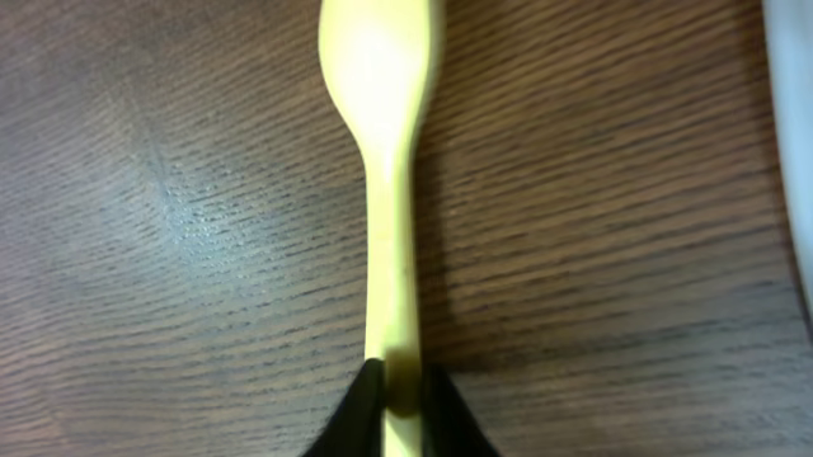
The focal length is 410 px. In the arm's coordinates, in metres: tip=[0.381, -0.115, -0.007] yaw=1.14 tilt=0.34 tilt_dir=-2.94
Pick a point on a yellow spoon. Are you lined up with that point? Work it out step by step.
Yellow spoon: pixel (380, 151)
Spot straight below the gripper: (405, 370)
Offset right in the image ~ -0.007 m
Offset up in the image ~ 0.052 m
Image right, in the arm's axes = (cos(yaw), sin(yaw)) = (cos(1.14), sin(1.14)) = (0.418, 0.909)
Image up, in the arm's axes = (-sin(yaw), cos(yaw)) = (-0.909, 0.418)
Move = offset right * image right + offset up * image up = -0.007 * (0.418, 0.909) + 0.052 * (-0.909, 0.418) = (-0.050, 0.015) m
Target = tip + move = (0.381, -0.115) + (-0.050, 0.015) = (0.331, -0.100) m
Length of the move = sqrt((-0.050)**2 + 0.015**2) = 0.052 m
Lined up (within 0.02 m)? 0.052 >= 0.02, so no
